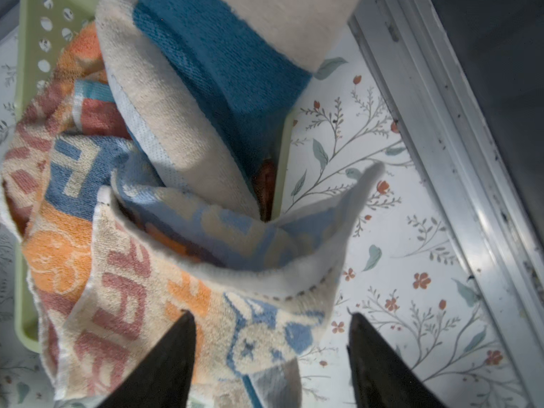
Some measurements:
Gust hitting the aluminium frame rail at (461, 167) on its centre-facing side: would it move right or left in the photo? Format: JSON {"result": "right"}
If this photo were rotated a quarter turn clockwise, which part would the aluminium frame rail at (461, 167) end up in, top or bottom? Format: JSON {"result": "bottom"}
